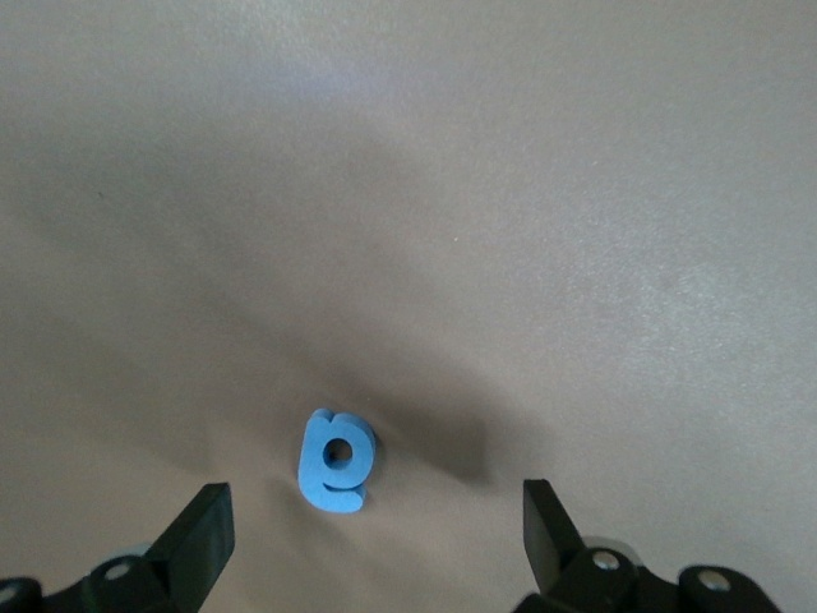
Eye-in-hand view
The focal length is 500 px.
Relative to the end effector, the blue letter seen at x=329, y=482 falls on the left.
